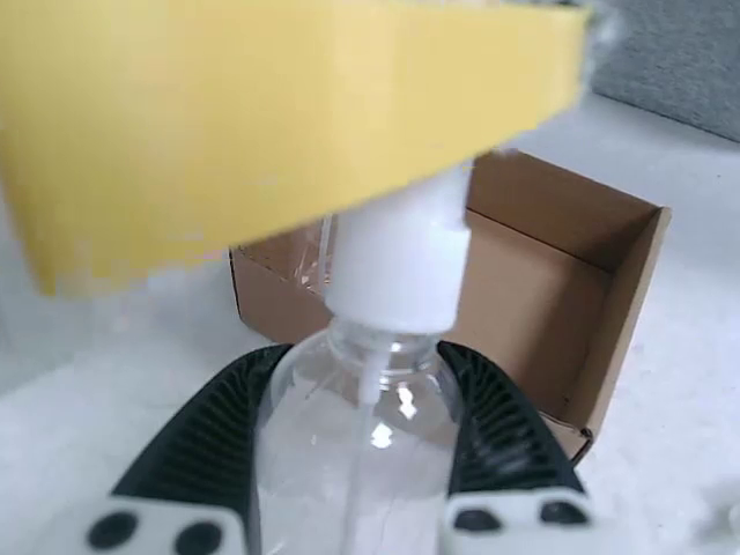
[INFO] farther from camera (the point at (274,291) vs the box at (555,279)): the box at (555,279)
[INFO] the point at (708,208) camera depth: 0.40 m
[INFO] the point at (178,378) distance from lens: 0.24 m
